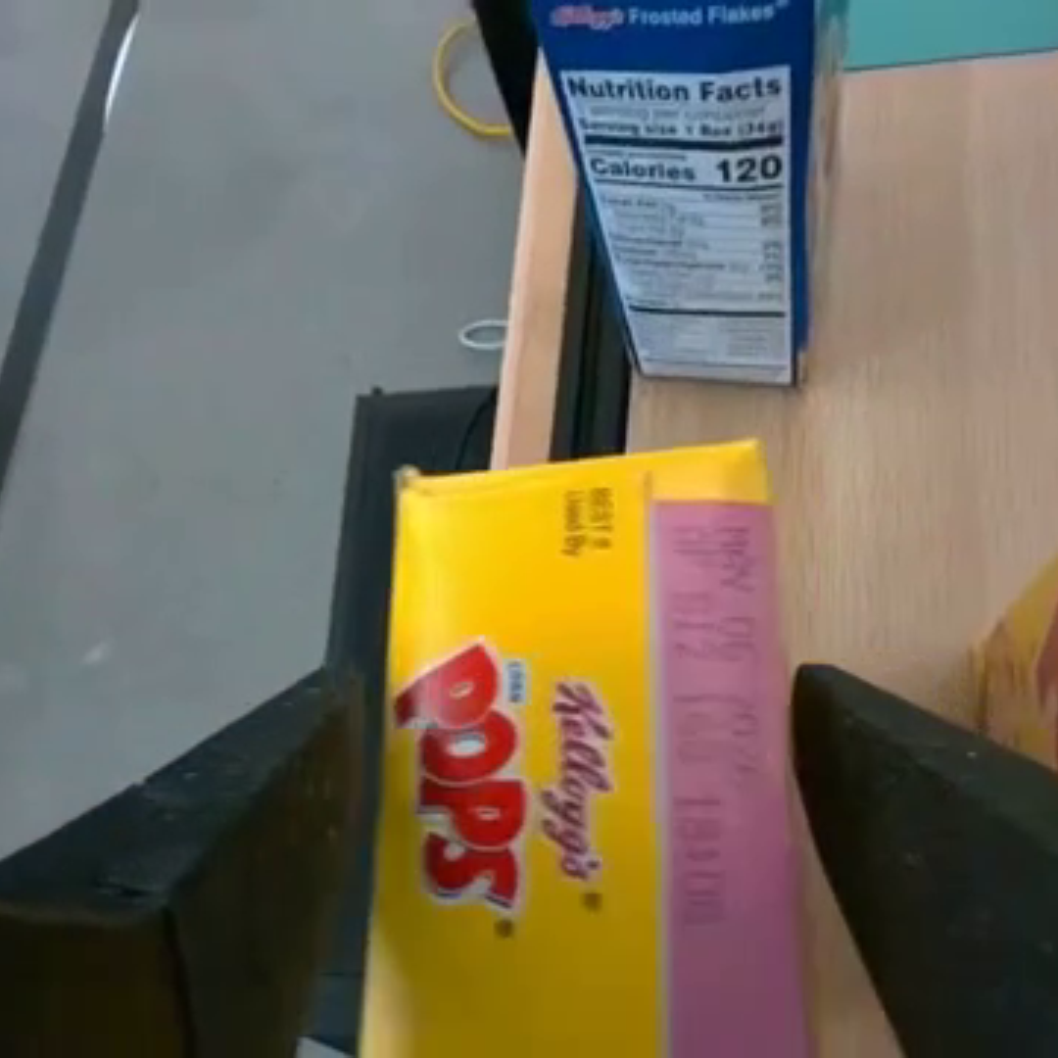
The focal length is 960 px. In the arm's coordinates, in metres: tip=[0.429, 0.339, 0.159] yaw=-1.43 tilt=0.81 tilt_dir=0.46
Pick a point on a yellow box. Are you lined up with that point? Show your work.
Yellow box: pixel (586, 853)
Going straight down, the gripper lands at: (581, 704)
Offset right in the image ≈ 0.004 m
Offset up in the image ≈ -0.018 m
Image right, in the arm's axes = (cos(yaw), sin(yaw)) = (cos(-1.43), sin(-1.43)) = (0.140, -0.990)
Image up, in the arm's axes = (-sin(yaw), cos(yaw)) = (0.990, 0.140)
Move = offset right × image right + offset up × image up = 0.004 × (0.140, -0.990) + (-0.018) × (0.990, 0.140) = (-0.017, -0.006) m
Goal = tip + move = (0.429, 0.339) + (-0.017, -0.006) = (0.412, 0.333) m
Distance to move = √((-0.017)² + (-0.006)²) = 0.018 m
Lined up (within 0.02 m)? 0.018 < 0.02, so yes
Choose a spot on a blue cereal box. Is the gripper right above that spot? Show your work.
Blue cereal box: pixel (697, 83)
Going straight down, the gripper lands at: (581, 704)
Offset right in the image ≈ 0.021 m
Offset up in the image ≈ 0.095 m
Image right, in the arm's axes = (cos(yaw), sin(yaw)) = (cos(-1.43), sin(-1.43)) = (0.140, -0.990)
Image up, in the arm's axes = (-sin(yaw), cos(yaw)) = (0.990, 0.140)
Move = offset right × image right + offset up × image up = 0.021 × (0.140, -0.990) + 0.095 × (0.990, 0.140) = (0.097, -0.007) m
Goal = tip + move = (0.429, 0.339) + (0.097, -0.007) = (0.526, 0.332) m
Distance to move = √(0.097² + (-0.007)²) = 0.097 m
Lined up (within 0.02 m)? 0.097 ≥ 0.02, so no
